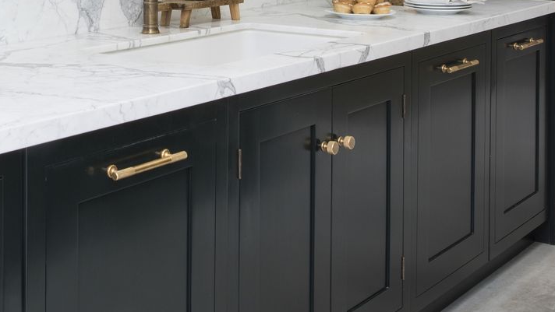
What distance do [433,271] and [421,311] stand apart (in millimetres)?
167

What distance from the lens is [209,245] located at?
1928 millimetres

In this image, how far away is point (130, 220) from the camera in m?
1.72

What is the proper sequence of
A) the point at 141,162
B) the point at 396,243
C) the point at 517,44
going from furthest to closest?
the point at 517,44, the point at 396,243, the point at 141,162

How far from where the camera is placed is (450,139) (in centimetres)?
296

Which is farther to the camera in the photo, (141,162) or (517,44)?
(517,44)

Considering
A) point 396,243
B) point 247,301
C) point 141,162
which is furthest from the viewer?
point 396,243

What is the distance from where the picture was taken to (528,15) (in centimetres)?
335

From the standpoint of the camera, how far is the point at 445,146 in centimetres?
293

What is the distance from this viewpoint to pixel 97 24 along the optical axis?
2.64m

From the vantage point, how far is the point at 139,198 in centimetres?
174

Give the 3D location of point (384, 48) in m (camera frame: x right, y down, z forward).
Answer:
(0.26, -0.26, 2.47)

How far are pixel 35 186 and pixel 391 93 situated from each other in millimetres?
1270

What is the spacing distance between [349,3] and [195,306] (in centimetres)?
137

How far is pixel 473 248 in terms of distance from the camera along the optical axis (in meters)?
3.17

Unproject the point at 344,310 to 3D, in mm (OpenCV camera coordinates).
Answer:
(162, 380, 2464)

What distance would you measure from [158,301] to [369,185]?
0.86 meters

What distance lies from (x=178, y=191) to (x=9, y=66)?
0.49m

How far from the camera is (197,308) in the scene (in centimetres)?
192

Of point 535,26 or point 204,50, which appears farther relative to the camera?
point 535,26

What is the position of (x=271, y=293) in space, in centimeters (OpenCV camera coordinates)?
(-1, 30, 216)

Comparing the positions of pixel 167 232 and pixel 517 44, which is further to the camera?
pixel 517 44

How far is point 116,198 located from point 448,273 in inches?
61.9
